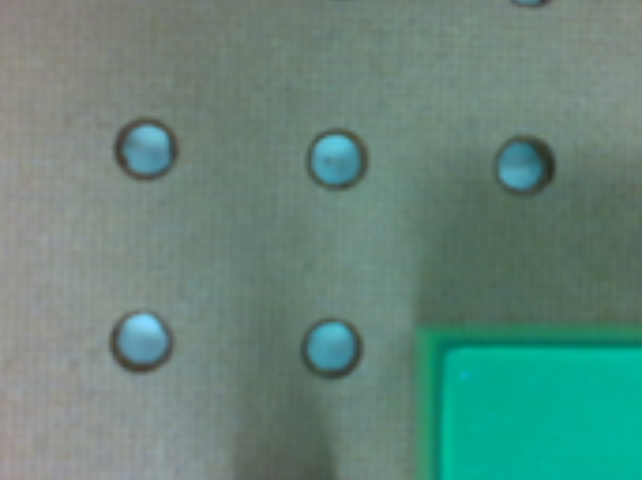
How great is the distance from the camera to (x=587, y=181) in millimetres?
155

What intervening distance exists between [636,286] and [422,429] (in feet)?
0.126

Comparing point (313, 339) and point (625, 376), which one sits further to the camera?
point (313, 339)

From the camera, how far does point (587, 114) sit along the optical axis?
15.5 cm

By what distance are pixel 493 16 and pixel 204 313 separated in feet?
0.182

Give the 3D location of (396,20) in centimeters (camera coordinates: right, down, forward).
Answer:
(1.0, -2.9, 15.4)

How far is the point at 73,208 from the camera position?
15.4cm

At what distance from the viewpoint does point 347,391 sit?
155mm

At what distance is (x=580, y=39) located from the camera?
0.154 meters

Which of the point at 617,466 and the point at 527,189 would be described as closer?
the point at 617,466

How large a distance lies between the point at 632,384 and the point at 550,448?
0.038ft

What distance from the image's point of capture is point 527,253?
15.5 centimetres

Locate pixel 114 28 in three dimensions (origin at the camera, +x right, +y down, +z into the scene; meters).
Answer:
(-0.027, -0.028, 0.153)

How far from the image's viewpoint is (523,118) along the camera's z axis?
6.08 inches

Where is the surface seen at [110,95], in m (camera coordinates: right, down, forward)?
(-0.027, -0.019, 0.153)

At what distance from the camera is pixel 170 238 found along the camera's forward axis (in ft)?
0.505

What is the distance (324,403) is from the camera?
0.509 feet

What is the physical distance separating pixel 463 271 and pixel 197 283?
0.117 feet

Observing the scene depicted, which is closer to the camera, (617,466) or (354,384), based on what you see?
(617,466)

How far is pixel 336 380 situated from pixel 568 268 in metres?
0.035

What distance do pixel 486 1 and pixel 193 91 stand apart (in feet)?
0.135
